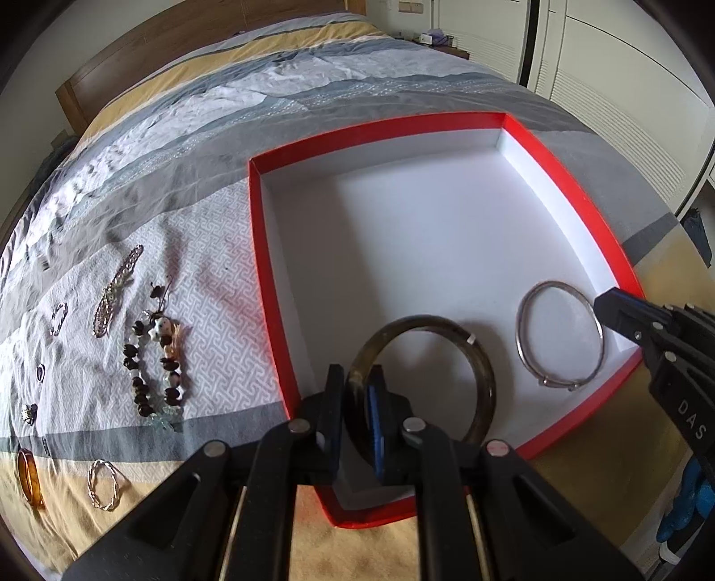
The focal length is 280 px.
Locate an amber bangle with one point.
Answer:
(29,477)

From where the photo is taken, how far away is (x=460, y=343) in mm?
127

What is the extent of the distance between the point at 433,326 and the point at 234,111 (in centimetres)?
44.5

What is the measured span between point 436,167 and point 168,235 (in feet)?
0.739

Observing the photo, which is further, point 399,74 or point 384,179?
point 399,74

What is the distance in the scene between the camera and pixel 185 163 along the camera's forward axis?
10.06 inches

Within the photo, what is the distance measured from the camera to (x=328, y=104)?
287 mm

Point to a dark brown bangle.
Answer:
[485,380]

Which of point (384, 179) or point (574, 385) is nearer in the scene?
point (574, 385)

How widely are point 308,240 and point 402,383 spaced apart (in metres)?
0.101

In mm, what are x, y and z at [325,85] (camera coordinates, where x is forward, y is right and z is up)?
(346, -47, 353)

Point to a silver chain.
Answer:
(114, 291)

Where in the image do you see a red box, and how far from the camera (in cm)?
(576, 188), 12.8 cm

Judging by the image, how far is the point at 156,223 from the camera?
0.646 feet

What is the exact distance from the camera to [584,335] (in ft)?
0.413

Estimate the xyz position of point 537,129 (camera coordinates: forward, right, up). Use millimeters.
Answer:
(241, 235, 219)

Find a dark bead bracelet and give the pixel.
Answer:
(152, 357)

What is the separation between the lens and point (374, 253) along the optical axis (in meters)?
0.161

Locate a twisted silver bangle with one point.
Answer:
[106, 486]

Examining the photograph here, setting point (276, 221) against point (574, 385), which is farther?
point (276, 221)

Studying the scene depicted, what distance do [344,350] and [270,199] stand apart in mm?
118

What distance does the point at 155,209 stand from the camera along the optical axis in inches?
8.33

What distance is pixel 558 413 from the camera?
10.9cm
